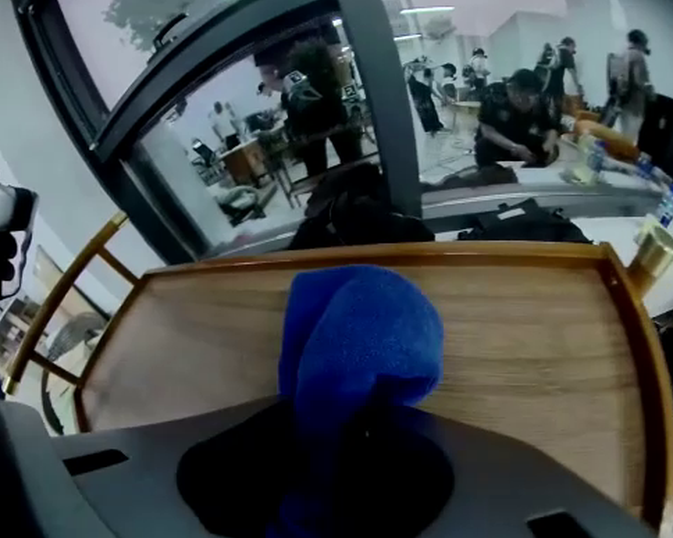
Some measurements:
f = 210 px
**Question:** Quick one: depth of the spot at (x=395, y=346), in inches?
**Answer:** About 3.1 inches

**Question:** distance from camera to the cloth @ (x=358, y=335), in inches?
**Answer:** About 3.3 inches

